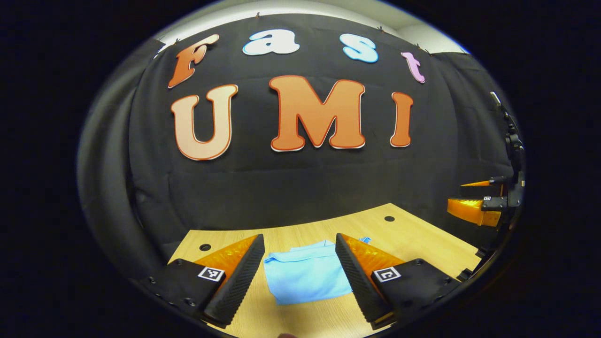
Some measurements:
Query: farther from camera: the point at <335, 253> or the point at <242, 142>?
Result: the point at <242, 142>
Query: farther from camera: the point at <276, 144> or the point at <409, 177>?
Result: the point at <409, 177>
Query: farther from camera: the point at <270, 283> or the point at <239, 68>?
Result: the point at <239, 68>
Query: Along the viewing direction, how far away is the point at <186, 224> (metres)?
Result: approx. 0.544 metres
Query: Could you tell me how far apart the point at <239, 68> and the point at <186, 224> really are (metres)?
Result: approx. 0.820 metres
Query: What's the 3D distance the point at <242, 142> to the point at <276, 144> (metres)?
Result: approx. 0.120 metres
